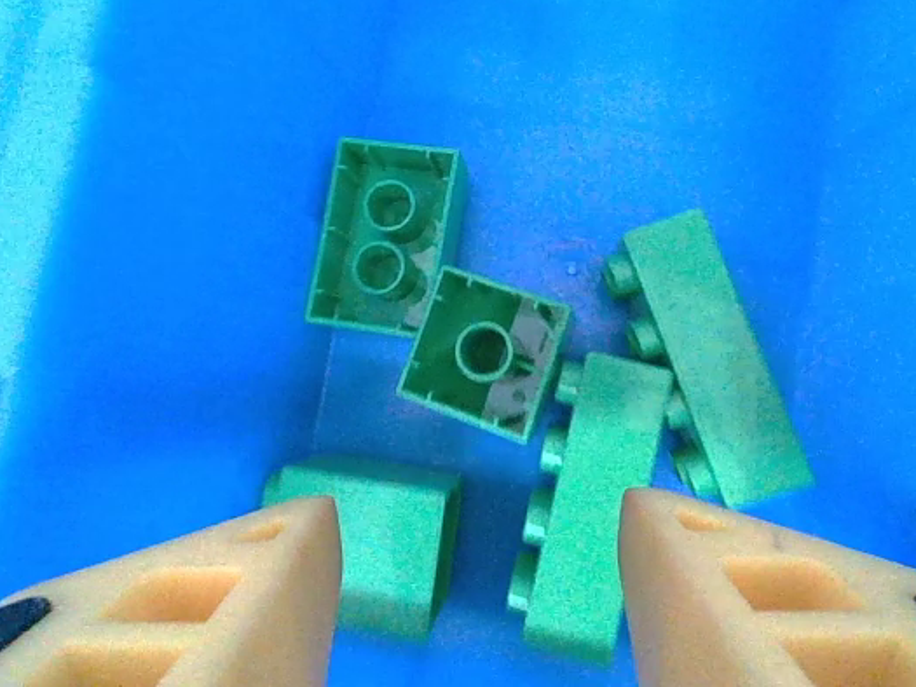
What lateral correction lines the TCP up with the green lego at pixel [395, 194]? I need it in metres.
0.021 metres left
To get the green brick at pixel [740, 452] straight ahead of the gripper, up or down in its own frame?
Down
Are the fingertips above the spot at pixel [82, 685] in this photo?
Yes
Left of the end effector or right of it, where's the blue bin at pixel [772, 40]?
Right
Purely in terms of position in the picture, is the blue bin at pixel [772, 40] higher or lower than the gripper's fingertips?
Higher
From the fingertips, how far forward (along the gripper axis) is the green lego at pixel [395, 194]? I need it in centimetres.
9.8 centimetres
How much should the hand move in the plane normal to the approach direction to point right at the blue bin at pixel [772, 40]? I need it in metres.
0.082 metres right, 0.049 metres up
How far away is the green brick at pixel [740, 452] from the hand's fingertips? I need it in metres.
0.075 metres
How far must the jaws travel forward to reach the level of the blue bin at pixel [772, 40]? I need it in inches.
5.0 inches
